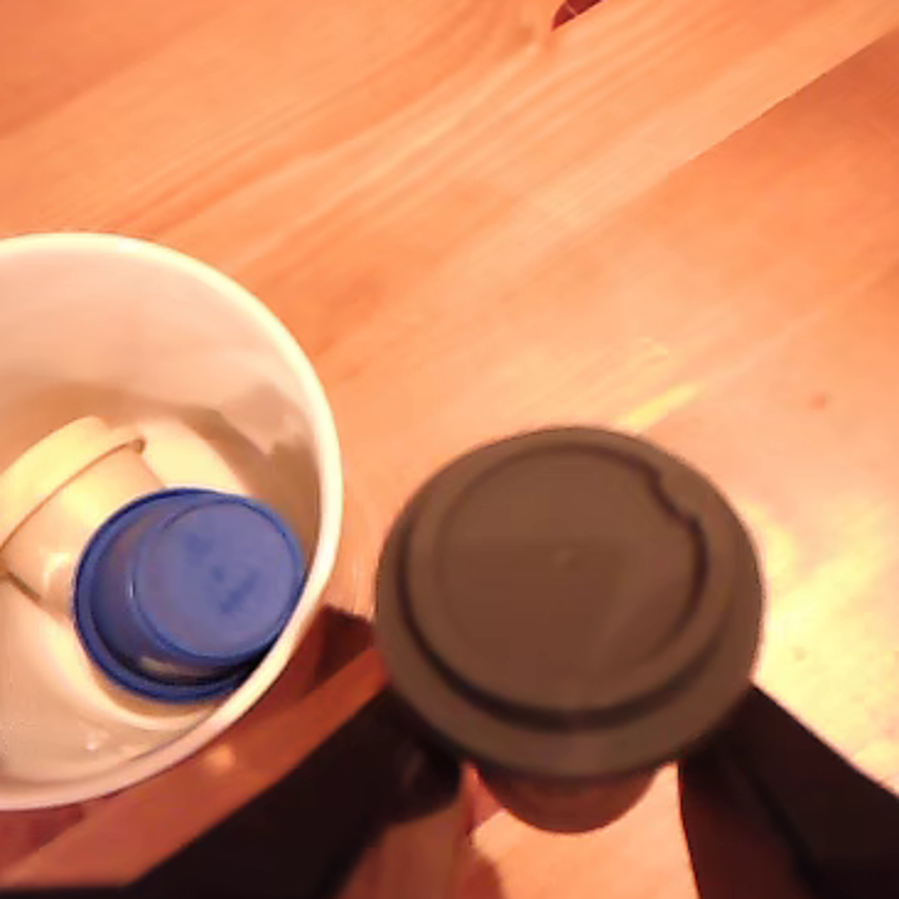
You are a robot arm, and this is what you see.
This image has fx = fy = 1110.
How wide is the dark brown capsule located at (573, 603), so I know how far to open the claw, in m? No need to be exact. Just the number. 0.03
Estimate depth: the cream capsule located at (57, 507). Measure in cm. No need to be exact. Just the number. 19
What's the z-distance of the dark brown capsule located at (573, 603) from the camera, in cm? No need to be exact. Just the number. 9
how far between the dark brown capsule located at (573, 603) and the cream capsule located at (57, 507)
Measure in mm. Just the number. 135
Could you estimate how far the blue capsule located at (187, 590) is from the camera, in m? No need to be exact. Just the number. 0.15
